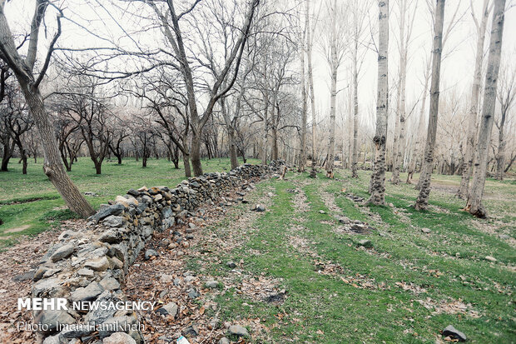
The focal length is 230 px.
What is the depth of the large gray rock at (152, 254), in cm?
467.2
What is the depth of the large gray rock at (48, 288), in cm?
273.0
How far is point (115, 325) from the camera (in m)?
2.264
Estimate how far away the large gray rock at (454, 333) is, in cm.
285.4
